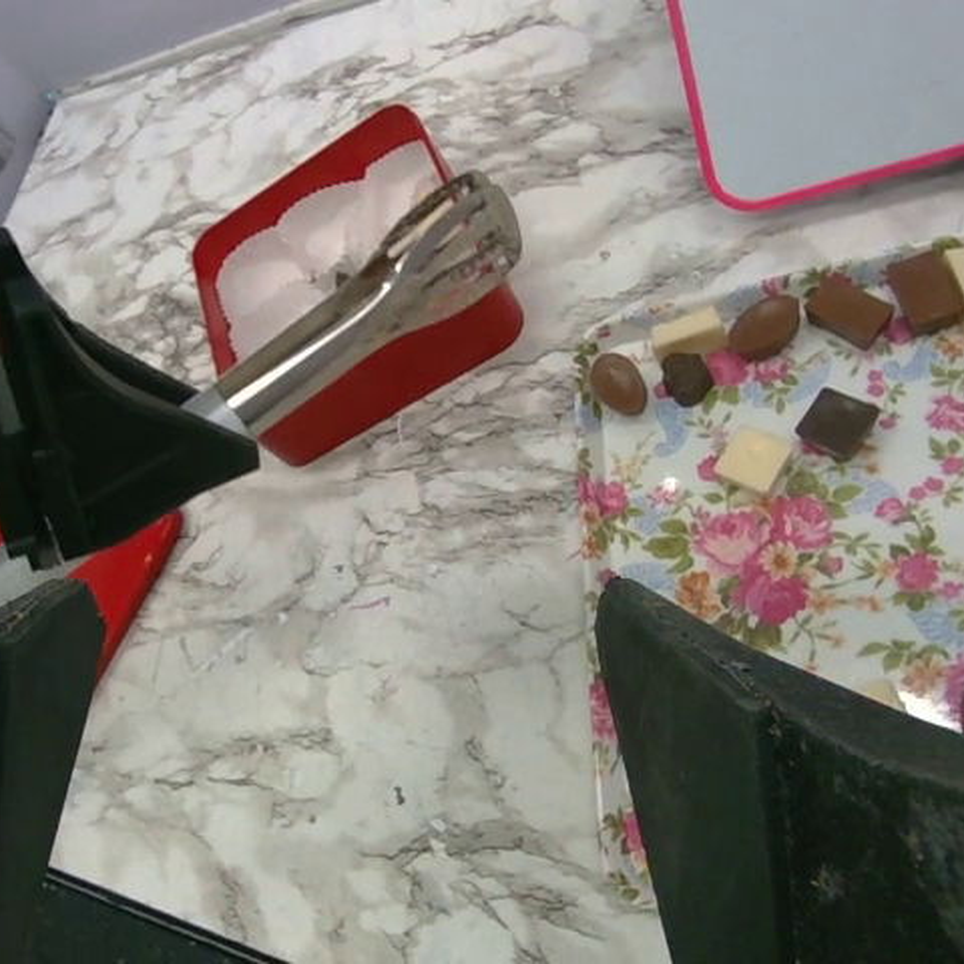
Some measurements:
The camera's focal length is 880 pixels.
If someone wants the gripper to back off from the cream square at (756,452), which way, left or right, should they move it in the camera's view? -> Left
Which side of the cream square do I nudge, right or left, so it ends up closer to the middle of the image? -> Right
